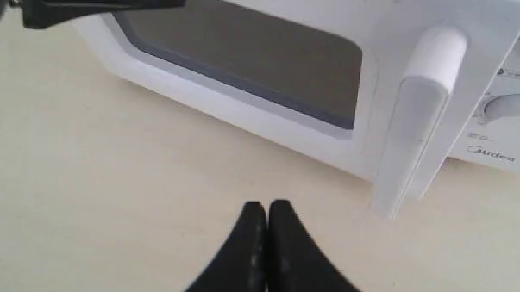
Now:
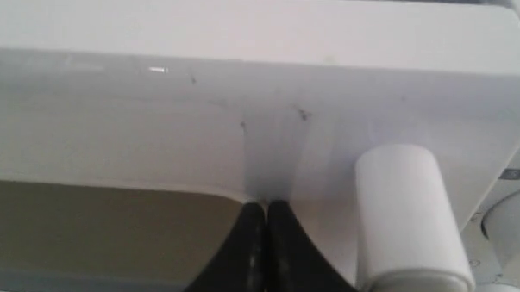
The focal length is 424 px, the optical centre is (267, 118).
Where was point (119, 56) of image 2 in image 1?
out of view
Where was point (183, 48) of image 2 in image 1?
out of view
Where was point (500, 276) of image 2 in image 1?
out of view
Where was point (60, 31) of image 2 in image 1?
out of view
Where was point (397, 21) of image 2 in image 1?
out of view
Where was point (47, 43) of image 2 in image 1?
out of view
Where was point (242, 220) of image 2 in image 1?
on the gripper
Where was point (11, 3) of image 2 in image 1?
out of view
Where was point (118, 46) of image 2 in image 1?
out of view
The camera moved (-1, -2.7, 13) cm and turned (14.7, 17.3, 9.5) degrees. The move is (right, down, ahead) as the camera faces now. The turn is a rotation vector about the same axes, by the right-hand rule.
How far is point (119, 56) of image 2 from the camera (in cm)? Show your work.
In image 1: out of view, so can't triangulate
Depth by eye ~ 9.3 cm
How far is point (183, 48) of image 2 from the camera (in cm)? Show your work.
In image 1: out of view, so can't triangulate
Depth by eye ~ 9.4 cm
